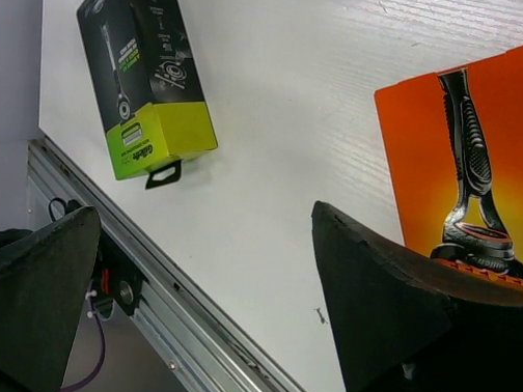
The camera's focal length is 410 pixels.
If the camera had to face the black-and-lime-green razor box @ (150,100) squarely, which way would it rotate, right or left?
left
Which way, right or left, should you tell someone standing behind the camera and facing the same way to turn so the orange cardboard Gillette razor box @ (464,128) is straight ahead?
right
